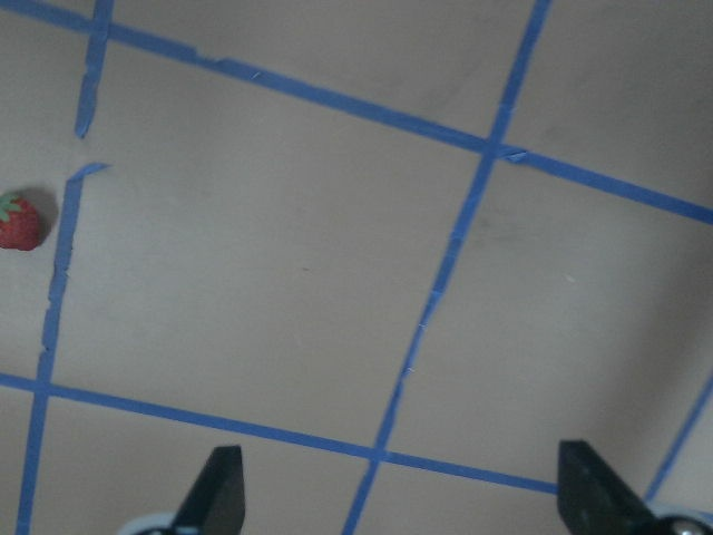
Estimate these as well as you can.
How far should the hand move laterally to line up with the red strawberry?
8.3 in left

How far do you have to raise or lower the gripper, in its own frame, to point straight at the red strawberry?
2.9 in up

